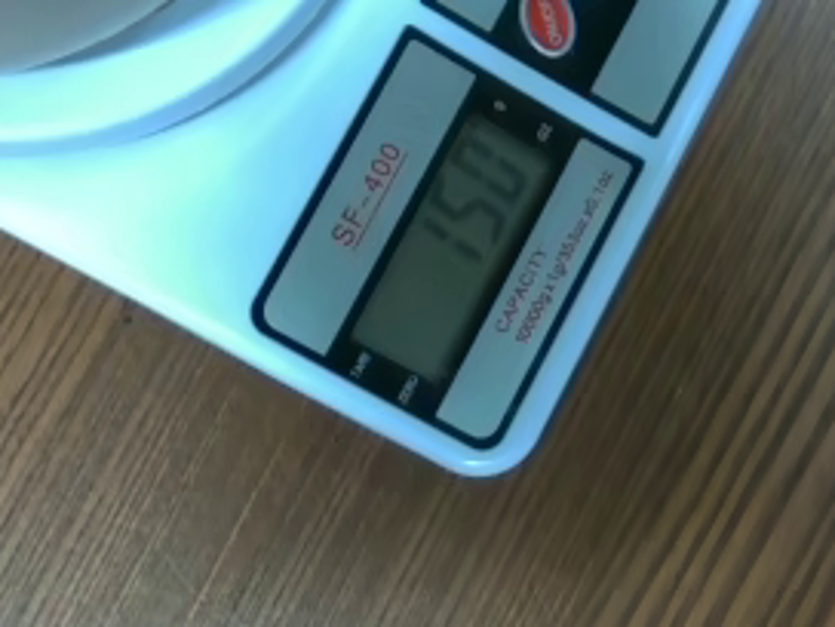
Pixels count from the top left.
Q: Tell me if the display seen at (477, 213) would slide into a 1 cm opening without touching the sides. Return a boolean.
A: False
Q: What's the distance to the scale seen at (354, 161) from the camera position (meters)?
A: Roughly 0.198 m
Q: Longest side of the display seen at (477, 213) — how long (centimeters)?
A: Roughly 5.1 cm
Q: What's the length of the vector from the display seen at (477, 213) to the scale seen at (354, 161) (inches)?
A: Roughly 1.0 in
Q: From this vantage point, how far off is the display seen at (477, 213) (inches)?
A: Roughly 7.9 in
